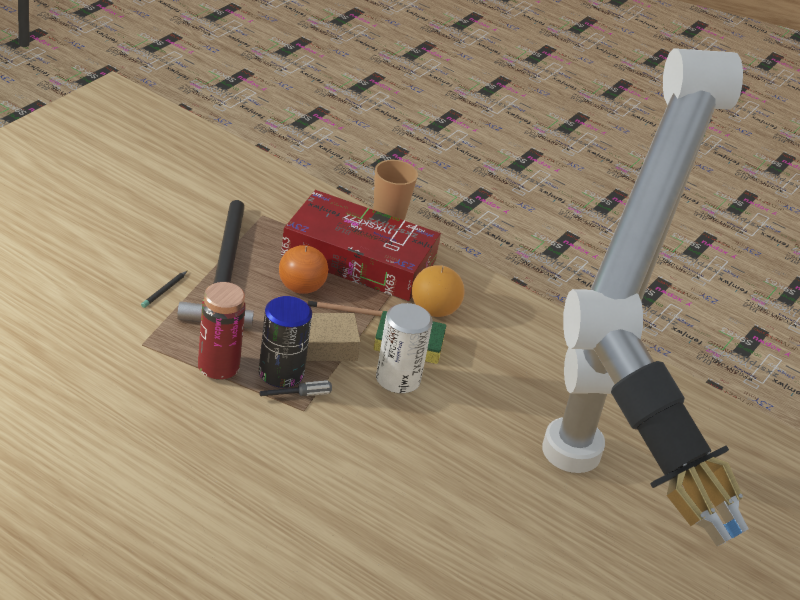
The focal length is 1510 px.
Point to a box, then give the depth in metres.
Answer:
(333, 337), 2.203 metres

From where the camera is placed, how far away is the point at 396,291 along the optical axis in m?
2.35

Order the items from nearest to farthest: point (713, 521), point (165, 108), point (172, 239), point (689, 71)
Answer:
point (713, 521) < point (689, 71) < point (172, 239) < point (165, 108)

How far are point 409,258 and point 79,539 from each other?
71.1cm

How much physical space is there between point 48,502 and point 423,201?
1.91 metres

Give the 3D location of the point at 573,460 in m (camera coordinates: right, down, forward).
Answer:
(0.240, 0.222, 2.093)

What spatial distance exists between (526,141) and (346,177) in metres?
0.54

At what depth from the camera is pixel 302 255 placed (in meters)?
2.29

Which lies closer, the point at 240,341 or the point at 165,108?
the point at 240,341

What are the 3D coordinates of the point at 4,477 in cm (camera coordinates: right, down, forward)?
(-51.2, 23.0, 196.0)

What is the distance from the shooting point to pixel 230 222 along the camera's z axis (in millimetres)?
2406

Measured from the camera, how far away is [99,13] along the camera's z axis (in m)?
4.19

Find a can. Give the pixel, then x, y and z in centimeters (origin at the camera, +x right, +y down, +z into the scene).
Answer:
(285,341), at (-15.9, 5.8, 210.1)

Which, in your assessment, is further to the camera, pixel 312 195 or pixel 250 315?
pixel 312 195

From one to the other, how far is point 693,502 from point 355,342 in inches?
29.77

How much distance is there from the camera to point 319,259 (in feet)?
7.55

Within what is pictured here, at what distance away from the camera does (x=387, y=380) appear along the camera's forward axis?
2.17 m

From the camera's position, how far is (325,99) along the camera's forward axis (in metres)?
4.01

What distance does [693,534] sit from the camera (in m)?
2.05
